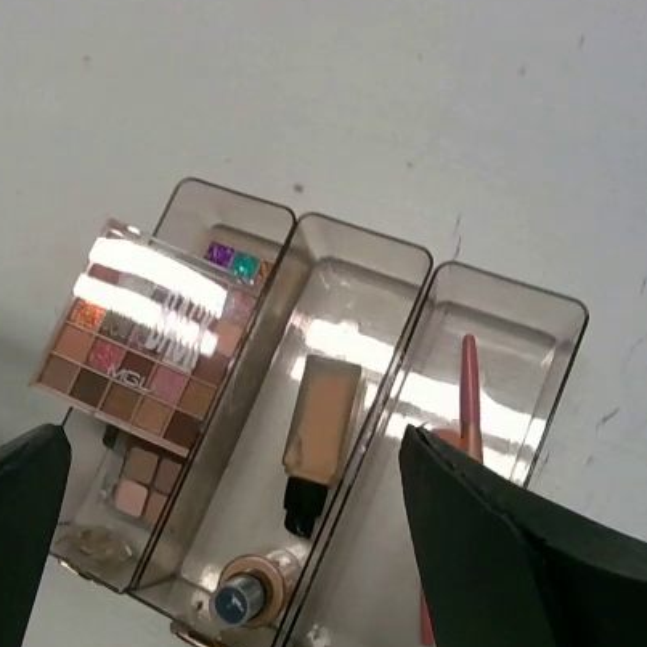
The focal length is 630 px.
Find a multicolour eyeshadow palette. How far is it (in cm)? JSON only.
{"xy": [148, 337], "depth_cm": 35.4}
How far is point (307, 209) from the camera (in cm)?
41.7
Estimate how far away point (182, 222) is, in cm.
39.8
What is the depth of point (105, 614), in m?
0.391
